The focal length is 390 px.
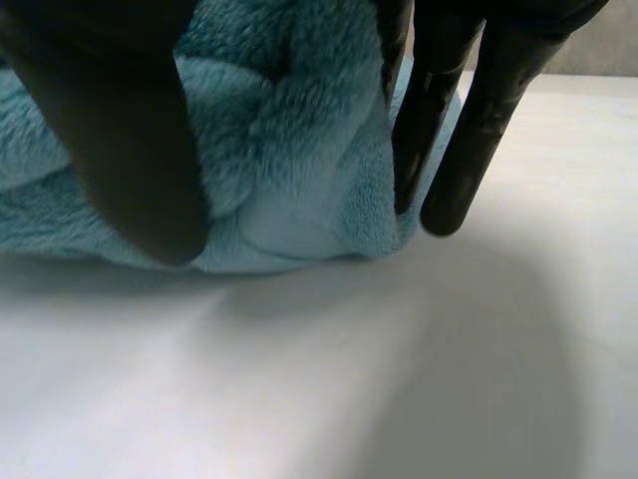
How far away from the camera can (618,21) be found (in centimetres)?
48.0

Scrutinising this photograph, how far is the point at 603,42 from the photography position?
1.629 feet

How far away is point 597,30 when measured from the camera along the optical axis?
0.496 metres
